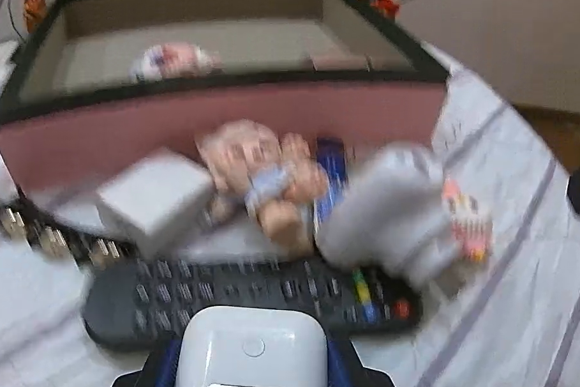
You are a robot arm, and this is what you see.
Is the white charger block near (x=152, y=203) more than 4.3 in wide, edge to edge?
no
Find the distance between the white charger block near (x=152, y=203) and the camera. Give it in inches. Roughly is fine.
7 in
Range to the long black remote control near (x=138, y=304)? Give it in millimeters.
155 mm
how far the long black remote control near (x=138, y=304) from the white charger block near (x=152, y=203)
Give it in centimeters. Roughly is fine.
5 cm
